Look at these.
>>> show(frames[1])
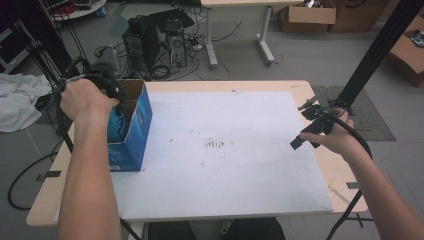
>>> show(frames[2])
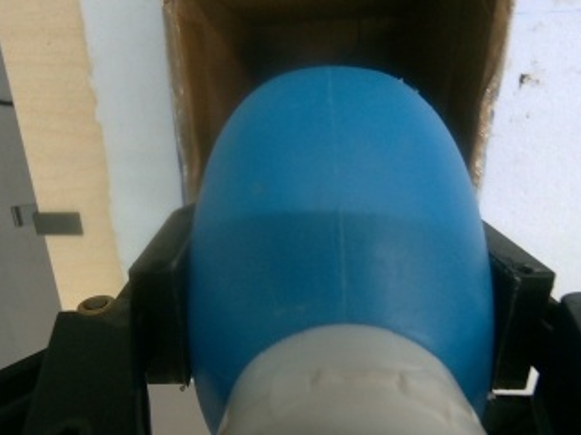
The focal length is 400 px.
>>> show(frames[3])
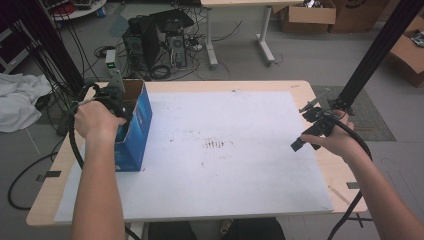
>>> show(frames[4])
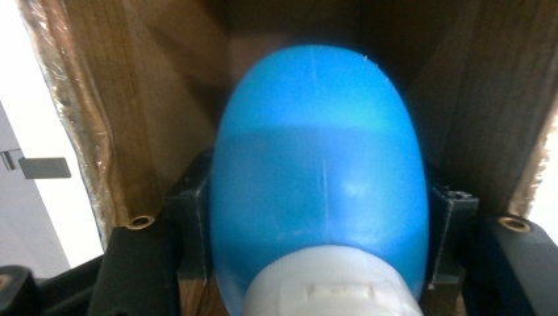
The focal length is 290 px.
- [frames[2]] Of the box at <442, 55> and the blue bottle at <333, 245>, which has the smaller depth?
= blue bottle
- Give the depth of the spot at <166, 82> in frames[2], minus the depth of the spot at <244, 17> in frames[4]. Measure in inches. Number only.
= 3.6
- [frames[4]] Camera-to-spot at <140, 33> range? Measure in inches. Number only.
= 3.2
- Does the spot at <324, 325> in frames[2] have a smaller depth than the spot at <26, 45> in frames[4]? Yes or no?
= yes
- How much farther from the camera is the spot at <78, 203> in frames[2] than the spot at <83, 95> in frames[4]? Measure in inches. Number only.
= 11.1
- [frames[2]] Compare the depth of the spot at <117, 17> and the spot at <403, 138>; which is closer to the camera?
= spot at <403, 138>
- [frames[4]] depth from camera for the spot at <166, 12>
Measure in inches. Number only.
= 3.9
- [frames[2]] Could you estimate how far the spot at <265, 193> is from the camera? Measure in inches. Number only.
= 2.8
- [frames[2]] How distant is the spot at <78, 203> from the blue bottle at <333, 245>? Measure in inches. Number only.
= 13.2
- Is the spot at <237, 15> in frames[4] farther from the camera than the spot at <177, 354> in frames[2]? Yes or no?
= yes
